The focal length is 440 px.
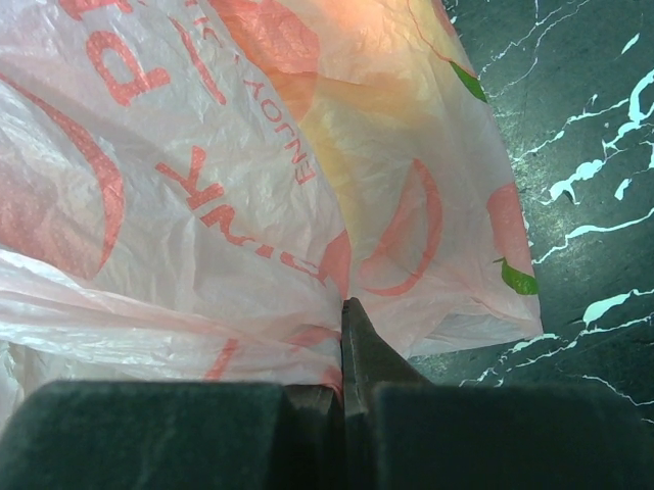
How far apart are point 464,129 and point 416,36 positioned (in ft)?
0.15

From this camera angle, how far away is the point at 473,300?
19.5 centimetres

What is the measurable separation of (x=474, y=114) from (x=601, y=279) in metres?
0.12

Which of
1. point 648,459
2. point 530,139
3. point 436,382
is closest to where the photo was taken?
point 648,459

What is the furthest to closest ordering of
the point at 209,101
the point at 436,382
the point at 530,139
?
the point at 436,382 → the point at 530,139 → the point at 209,101

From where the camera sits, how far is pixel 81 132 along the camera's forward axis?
19.8 cm

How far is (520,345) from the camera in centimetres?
25.0

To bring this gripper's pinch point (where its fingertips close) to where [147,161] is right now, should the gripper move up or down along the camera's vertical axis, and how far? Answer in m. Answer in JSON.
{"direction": "up", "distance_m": 0.055}

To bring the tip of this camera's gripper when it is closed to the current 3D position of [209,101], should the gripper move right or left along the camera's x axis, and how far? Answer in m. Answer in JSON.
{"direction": "left", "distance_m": 0.049}

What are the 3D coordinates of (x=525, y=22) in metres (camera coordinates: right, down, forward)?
(0.099, -0.111, 0.216)

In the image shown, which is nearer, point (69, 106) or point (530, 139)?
point (69, 106)

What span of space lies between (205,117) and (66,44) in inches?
2.85

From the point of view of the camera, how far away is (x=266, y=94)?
0.620ft

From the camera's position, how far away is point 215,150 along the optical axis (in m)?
0.19

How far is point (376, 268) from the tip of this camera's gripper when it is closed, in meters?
0.04

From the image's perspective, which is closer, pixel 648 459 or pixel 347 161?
pixel 648 459

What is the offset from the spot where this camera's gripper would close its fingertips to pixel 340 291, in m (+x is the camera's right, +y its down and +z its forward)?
(0.006, -0.003, 0.001)

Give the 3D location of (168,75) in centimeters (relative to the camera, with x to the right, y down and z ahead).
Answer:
(-6.9, -7.4, 19.5)

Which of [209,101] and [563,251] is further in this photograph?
[563,251]

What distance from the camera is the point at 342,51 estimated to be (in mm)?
202

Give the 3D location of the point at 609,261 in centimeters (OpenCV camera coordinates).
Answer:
(15.0, 0.9, 22.7)

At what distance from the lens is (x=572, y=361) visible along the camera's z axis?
0.798ft

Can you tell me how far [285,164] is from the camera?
0.18 m

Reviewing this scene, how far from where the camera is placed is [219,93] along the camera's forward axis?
192 millimetres

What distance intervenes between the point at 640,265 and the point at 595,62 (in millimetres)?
106

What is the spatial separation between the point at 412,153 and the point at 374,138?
19 millimetres

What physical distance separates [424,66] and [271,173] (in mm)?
84
